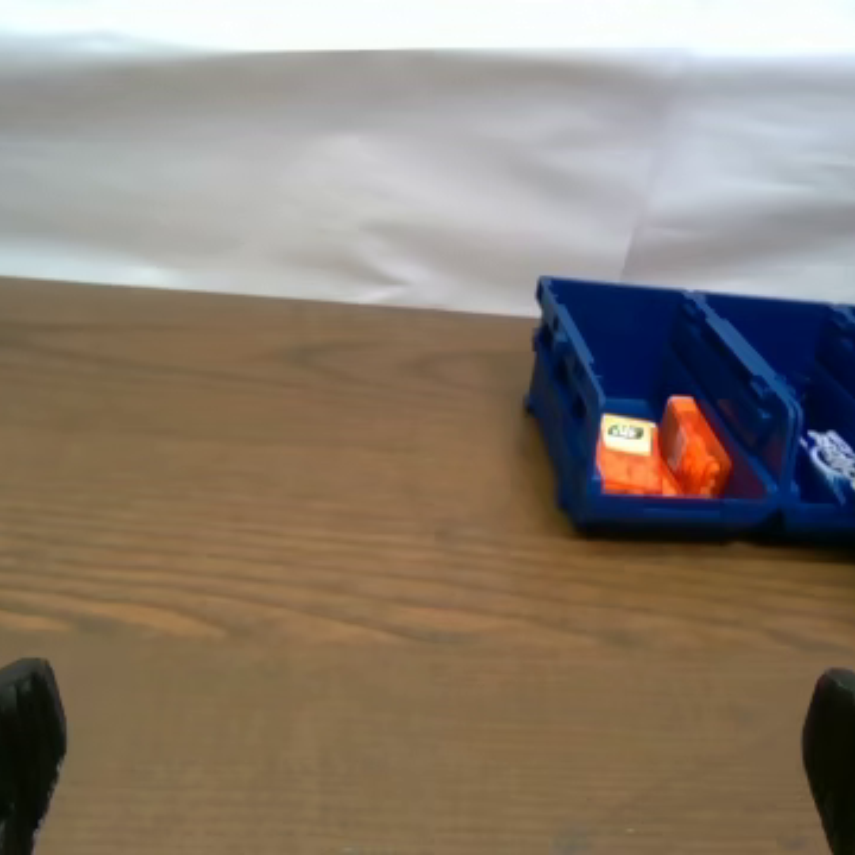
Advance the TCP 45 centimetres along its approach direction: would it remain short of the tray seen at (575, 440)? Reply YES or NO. NO
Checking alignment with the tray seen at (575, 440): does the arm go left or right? Right
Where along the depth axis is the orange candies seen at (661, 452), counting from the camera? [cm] 41.9 centimetres
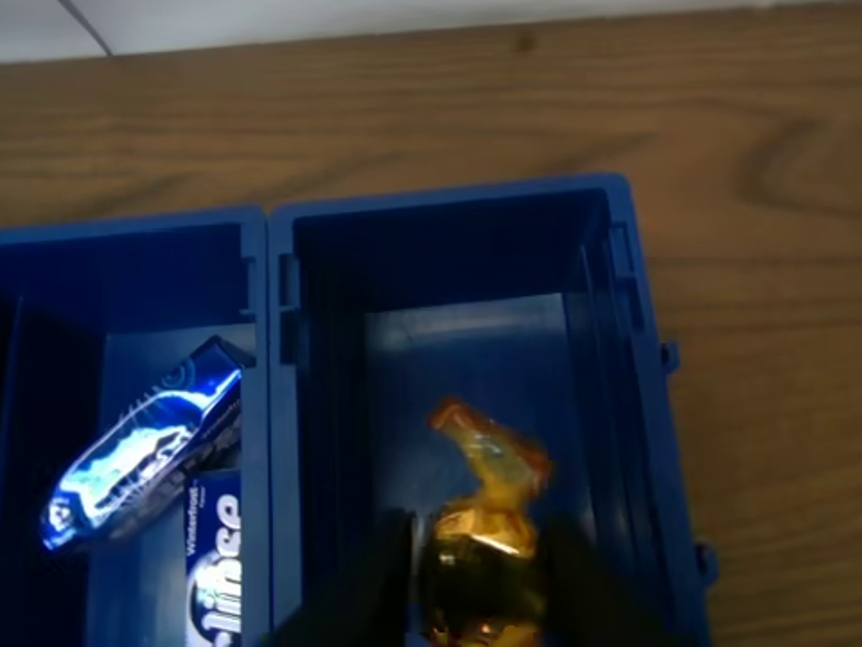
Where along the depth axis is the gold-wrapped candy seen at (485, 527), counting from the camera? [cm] 8.5 centimetres
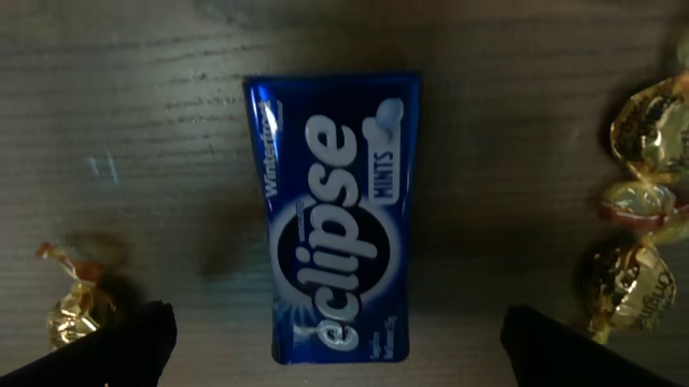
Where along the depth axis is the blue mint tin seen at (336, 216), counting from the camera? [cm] 7.8 centimetres
